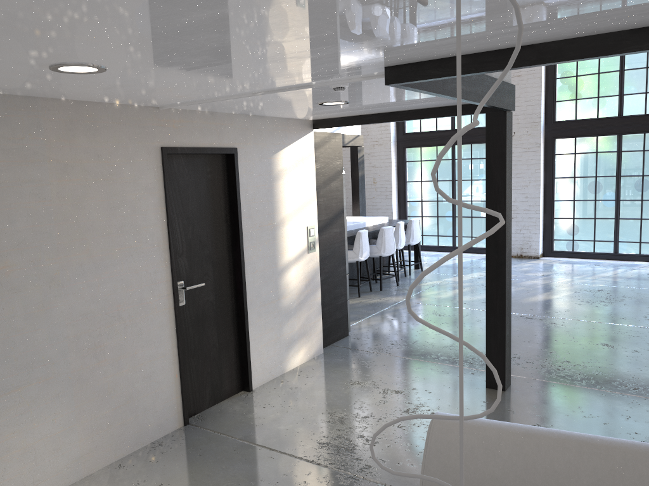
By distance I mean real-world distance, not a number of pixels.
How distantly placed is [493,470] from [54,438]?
2521mm

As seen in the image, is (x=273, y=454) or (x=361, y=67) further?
(x=273, y=454)

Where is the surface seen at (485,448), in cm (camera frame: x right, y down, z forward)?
(62, 76, 218)

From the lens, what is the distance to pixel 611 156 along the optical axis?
388 inches

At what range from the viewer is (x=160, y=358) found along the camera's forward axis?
3913 millimetres

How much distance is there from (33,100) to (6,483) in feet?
6.91

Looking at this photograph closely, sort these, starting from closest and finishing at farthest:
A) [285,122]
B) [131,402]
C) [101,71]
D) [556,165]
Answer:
[101,71] < [131,402] < [285,122] < [556,165]

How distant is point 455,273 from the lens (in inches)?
370

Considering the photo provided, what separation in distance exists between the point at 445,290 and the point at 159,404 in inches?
205

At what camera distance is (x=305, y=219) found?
527 centimetres

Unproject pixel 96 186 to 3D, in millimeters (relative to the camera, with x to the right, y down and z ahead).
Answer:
(-1398, -396, 3439)

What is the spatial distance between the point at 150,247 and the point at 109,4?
8.03ft

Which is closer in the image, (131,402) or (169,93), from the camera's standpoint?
(169,93)

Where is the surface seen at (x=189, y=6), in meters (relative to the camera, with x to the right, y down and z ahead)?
(-0.38, -0.68, 1.56)

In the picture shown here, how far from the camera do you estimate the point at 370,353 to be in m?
5.55

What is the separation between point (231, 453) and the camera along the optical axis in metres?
3.69

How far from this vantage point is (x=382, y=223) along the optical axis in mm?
9500

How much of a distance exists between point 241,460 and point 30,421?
1.26m

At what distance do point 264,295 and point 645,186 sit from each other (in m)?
7.85

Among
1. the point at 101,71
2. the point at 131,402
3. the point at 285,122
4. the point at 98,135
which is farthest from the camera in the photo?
the point at 285,122

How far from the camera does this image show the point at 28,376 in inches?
124

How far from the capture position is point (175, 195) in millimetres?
4037

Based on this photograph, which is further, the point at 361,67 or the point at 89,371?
the point at 89,371
